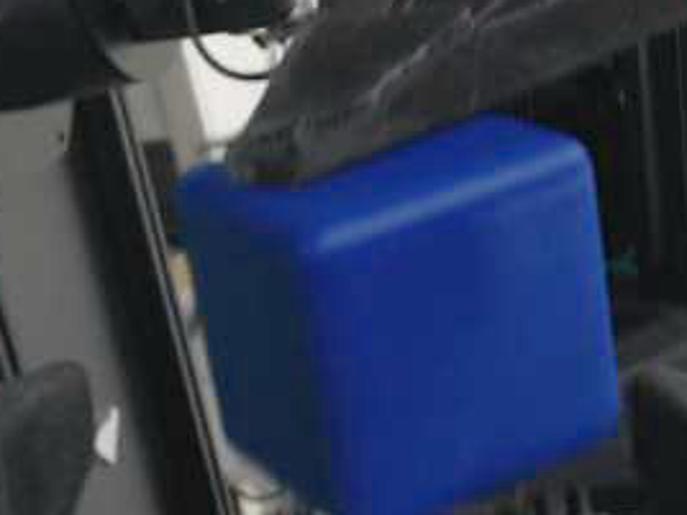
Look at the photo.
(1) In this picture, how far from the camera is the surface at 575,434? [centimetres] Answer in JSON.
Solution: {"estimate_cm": 19.3}
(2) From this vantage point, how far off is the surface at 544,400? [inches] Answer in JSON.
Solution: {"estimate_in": 7.5}
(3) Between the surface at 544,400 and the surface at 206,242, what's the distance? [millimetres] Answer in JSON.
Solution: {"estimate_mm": 43}
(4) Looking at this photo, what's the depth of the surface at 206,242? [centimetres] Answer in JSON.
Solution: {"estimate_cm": 19.4}
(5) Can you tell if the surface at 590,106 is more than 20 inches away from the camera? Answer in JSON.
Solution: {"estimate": false}
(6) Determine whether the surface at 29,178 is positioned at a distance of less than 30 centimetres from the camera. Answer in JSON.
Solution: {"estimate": false}
